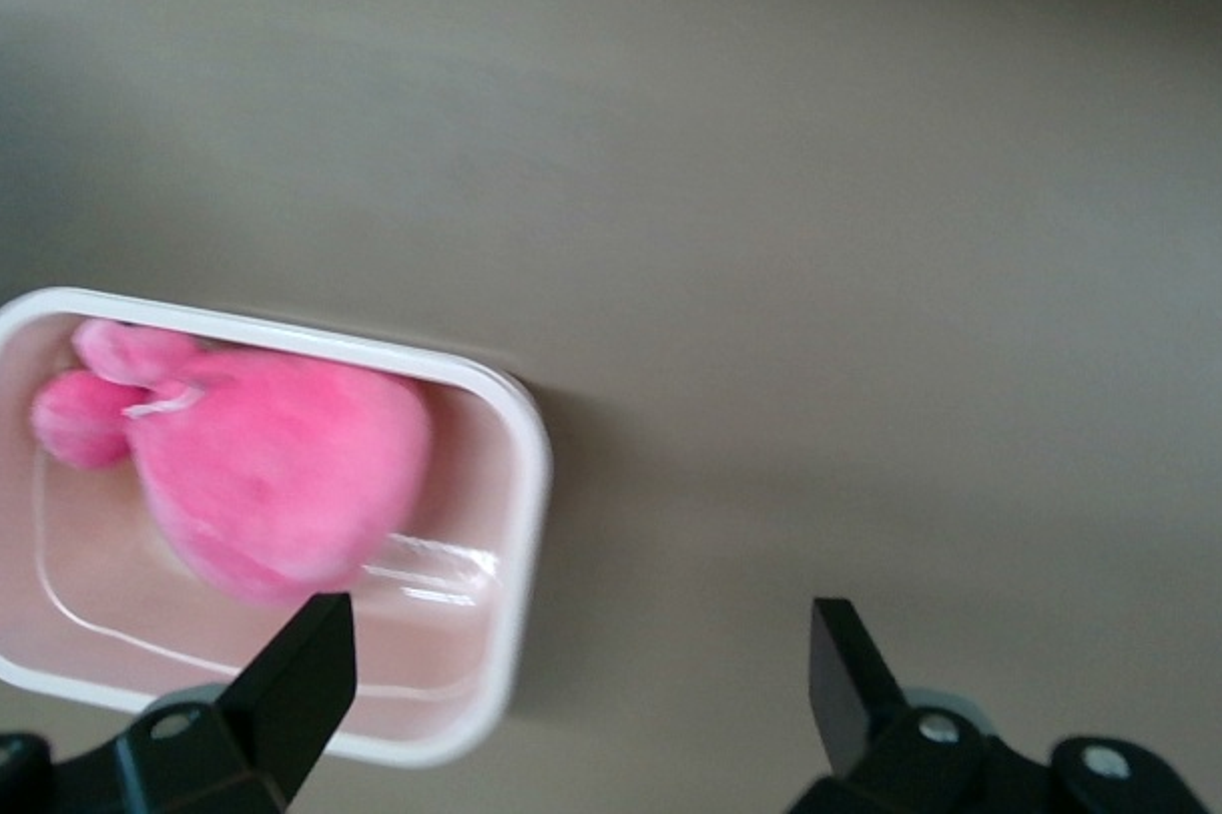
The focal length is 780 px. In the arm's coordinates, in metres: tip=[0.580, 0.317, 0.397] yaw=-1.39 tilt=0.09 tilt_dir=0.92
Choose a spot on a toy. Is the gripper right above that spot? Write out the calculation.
Toy: pixel (279, 462)
Spot straight below the gripper: (656, 390)
Gap right in the image ≈ -0.217 m
Gap up in the image ≈ -0.026 m
Image right, in the arm's axes = (cos(yaw), sin(yaw)) = (cos(-1.39), sin(-1.39)) = (0.180, -0.984)
Image up, in the arm's axes = (-sin(yaw), cos(yaw)) = (0.984, 0.180)
Move = gap right * image right + gap up * image up = -0.217 * (0.180, -0.984) + (-0.026) * (0.984, 0.180) = (-0.065, 0.209) m
Goal = tip + move = (0.580, 0.317) + (-0.065, 0.209) = (0.515, 0.526) m
Distance to move = sqrt((-0.065)^2 + 0.209^2) = 0.219 m
Lined up (within 0.02 m)? 0.219 >= 0.02, so no
